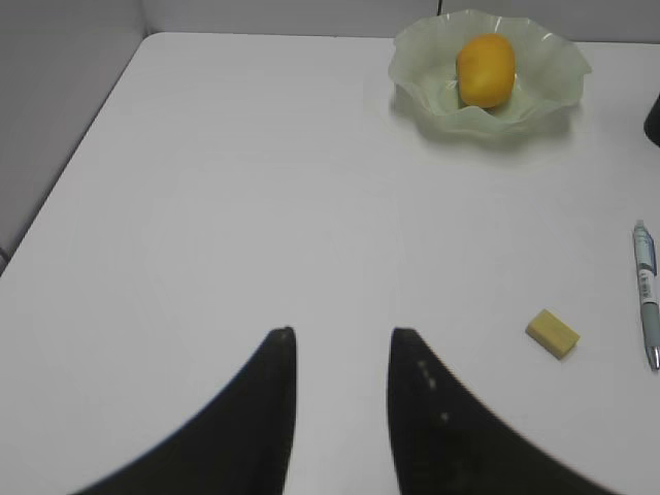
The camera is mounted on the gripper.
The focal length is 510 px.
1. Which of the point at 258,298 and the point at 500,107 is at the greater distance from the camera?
the point at 500,107
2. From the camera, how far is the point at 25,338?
15.6 inches
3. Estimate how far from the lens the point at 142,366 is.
14.9 inches
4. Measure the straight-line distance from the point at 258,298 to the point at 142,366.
3.9 inches
